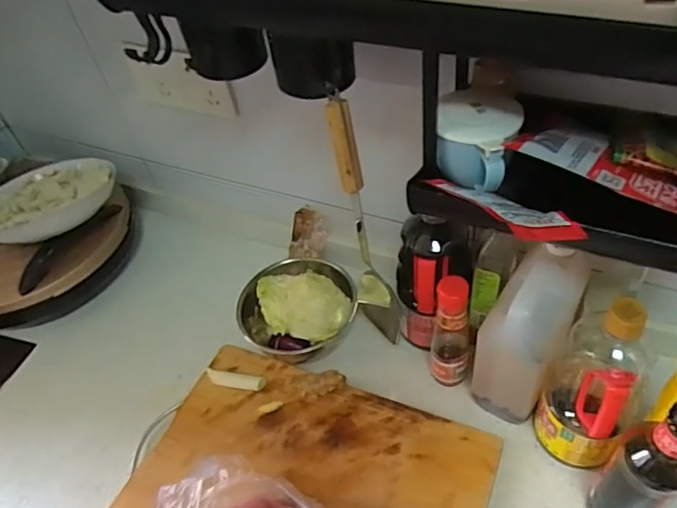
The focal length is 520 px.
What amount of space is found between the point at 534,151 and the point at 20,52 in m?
0.921

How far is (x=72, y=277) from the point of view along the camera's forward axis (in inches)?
31.98

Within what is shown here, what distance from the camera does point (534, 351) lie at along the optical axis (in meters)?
0.528

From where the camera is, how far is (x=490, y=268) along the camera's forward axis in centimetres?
61.4

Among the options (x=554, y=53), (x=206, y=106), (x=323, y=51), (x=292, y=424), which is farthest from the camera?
(x=206, y=106)

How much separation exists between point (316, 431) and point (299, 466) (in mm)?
49

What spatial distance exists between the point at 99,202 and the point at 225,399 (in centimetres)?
35.5

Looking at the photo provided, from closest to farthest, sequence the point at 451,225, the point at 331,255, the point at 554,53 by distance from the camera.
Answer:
1. the point at 554,53
2. the point at 451,225
3. the point at 331,255

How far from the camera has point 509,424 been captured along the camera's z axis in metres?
0.648

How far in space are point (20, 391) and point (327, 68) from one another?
2.046 feet

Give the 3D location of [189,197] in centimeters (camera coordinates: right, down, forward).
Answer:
(-25.7, -9.9, 94.3)

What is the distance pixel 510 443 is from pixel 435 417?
0.321ft

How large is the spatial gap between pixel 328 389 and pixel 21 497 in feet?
1.244

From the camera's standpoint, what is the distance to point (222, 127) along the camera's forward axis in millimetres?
805

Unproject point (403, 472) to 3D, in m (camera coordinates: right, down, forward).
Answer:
(0.078, 0.258, 0.612)

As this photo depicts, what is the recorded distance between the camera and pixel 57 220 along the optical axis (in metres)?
0.766

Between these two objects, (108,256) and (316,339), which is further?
(108,256)

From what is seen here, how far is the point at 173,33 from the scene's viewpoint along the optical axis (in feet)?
1.715

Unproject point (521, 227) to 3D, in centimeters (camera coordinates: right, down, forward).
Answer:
(13.6, -2.0, 37.6)

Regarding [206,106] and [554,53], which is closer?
[554,53]

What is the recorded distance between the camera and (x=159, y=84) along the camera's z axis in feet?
2.426

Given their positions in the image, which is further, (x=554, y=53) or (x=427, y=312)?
(x=427, y=312)

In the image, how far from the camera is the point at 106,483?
0.650 metres
